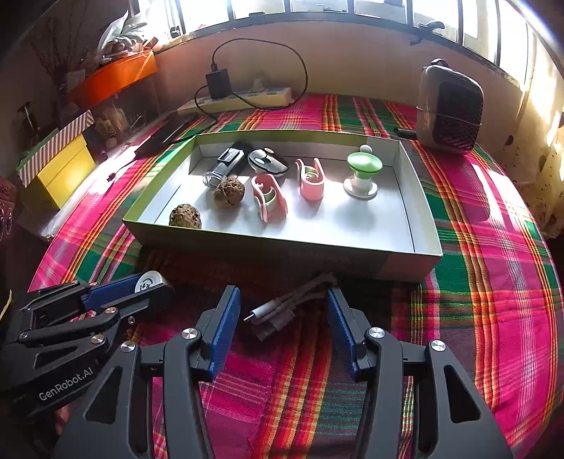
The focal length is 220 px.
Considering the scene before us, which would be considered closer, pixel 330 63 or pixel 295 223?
pixel 295 223

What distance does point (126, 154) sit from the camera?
0.333 meters

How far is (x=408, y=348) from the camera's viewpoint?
0.069 metres

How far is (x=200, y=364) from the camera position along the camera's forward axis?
0.065 metres

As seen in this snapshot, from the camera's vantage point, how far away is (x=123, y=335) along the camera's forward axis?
83mm

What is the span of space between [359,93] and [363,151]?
1.181ft

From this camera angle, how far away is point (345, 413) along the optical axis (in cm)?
8.8

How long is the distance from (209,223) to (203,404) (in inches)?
5.65

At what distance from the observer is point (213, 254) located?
15.3 cm

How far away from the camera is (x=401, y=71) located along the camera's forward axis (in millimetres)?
330

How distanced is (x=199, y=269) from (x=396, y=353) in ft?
0.465

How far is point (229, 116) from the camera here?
1.207ft

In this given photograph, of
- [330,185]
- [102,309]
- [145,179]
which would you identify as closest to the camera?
[102,309]

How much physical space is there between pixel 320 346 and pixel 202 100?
0.519m

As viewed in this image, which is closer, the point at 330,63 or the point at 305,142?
the point at 305,142

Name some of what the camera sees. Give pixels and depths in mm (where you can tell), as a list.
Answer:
- bright plaid cloth [494, 247]
- small heater [449, 109]
- power strip [248, 95]: 379 mm
- barred window [317, 7]

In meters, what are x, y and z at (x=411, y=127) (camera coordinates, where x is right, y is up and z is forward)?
(0.238, 0.198, 0.303)

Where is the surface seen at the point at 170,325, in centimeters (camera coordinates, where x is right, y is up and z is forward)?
(-7.7, -6.2, 13.0)
